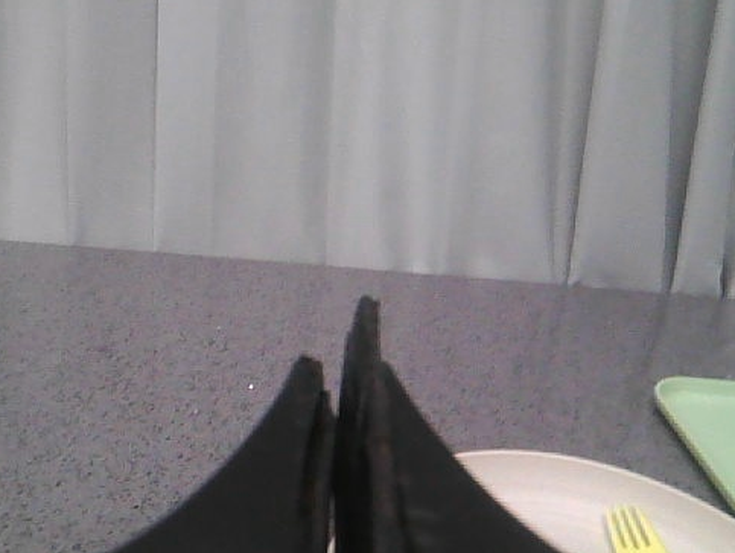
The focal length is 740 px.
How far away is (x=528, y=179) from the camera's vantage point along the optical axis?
0.774m

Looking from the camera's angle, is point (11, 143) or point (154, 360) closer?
point (154, 360)

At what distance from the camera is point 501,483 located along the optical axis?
0.418 meters

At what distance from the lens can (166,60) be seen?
0.727 m

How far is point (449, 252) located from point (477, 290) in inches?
2.30

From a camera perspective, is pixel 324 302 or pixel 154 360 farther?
pixel 324 302

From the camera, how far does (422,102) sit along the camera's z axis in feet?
2.451

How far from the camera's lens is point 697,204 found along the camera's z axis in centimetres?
78.1

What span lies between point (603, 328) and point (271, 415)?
2.103 ft

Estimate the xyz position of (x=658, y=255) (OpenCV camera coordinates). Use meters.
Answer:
(0.306, -0.023, 0.799)

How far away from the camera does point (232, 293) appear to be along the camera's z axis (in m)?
0.699

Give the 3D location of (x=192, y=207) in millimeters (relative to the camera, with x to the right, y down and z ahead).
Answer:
(-184, -72, 776)

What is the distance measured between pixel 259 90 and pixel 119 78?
0.139 m

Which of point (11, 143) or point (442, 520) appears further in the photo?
point (11, 143)

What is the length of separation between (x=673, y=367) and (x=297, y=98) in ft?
1.398

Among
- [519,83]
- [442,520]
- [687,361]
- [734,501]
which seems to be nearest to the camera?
[442,520]

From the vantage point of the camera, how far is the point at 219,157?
75.9 centimetres

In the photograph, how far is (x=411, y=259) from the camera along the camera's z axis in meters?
0.801

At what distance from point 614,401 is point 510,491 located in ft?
0.598

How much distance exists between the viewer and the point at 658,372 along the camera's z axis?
61.9 centimetres

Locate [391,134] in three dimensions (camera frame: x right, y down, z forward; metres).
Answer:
(0.025, -0.145, 0.757)

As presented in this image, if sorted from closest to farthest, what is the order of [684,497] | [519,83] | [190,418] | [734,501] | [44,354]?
[684,497] < [734,501] < [190,418] < [44,354] < [519,83]

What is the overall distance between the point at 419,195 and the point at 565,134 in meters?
0.160
